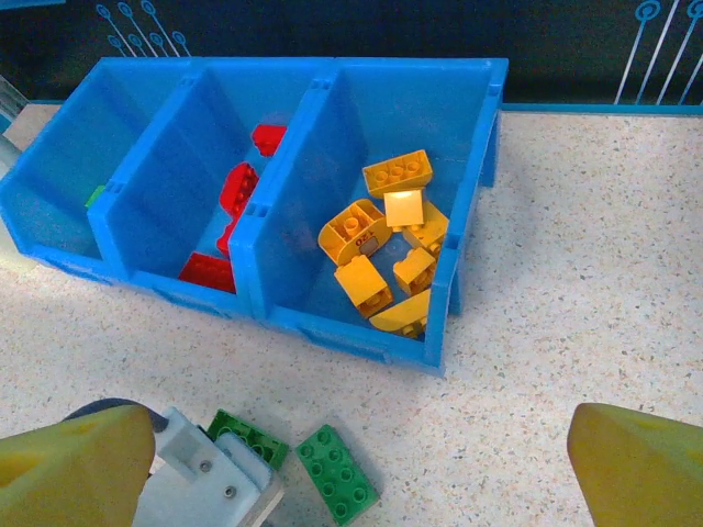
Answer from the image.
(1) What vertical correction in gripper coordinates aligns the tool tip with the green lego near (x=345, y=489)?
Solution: You'd move 20.3 centimetres down.
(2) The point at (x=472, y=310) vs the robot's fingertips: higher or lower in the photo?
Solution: The point at (x=472, y=310) is higher in the photo.
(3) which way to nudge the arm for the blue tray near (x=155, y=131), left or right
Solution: Looks like left.
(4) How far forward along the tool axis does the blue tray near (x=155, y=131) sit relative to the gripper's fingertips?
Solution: Looks like 34.9 centimetres.
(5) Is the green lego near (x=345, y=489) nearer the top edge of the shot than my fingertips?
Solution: No.
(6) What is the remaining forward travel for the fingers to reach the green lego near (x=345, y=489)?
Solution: Roughly 13.5 centimetres.
